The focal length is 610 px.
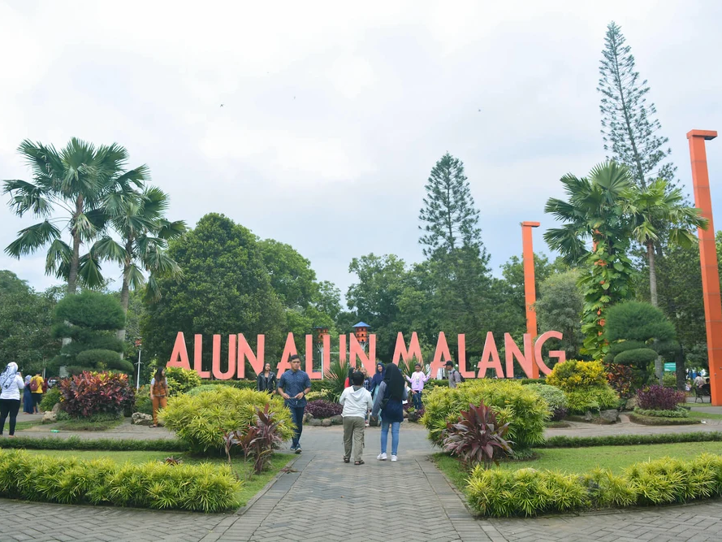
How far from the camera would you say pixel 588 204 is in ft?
70.0

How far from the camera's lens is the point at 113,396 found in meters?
16.0

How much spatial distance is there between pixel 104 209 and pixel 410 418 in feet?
41.3

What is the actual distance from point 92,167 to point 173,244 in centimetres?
1540

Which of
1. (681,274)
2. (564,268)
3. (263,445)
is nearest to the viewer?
(263,445)

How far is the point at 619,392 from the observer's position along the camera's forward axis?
17361 millimetres

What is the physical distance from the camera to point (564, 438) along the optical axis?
36.0 feet

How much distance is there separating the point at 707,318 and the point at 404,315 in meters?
29.1

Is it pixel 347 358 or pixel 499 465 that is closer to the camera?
pixel 499 465

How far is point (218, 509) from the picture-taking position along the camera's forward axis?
247 inches

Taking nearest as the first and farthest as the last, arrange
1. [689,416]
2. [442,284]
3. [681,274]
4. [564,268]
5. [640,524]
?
[640,524] → [689,416] → [681,274] → [442,284] → [564,268]

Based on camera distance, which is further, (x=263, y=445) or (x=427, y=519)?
(x=263, y=445)

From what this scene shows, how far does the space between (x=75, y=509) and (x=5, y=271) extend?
52346 millimetres

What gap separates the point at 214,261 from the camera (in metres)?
35.5

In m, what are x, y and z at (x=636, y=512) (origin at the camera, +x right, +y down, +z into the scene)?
(2.77, 2.43, 6.13)

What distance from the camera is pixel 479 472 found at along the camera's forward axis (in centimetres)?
663

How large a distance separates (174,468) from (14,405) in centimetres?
734

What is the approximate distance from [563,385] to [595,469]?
34.0 feet

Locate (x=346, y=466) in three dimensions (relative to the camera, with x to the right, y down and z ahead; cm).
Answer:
(-22, 294, 924)

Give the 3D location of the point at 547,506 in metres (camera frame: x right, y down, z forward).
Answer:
(1.88, 2.37, 6.14)

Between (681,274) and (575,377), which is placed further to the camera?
(681,274)

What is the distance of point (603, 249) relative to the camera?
20622 mm

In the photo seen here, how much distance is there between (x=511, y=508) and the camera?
20.0ft
